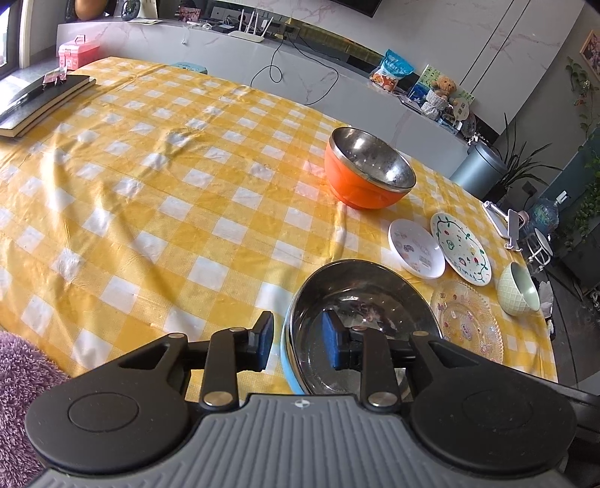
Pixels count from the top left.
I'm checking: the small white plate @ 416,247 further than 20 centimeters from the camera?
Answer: Yes.
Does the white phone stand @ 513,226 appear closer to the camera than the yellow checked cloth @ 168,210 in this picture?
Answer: No.
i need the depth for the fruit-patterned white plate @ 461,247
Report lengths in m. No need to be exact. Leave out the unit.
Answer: 0.42
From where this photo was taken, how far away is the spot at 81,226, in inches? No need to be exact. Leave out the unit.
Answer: 8
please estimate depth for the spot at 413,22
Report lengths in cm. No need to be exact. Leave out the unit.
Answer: 115
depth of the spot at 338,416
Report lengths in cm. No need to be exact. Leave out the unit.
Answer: 5
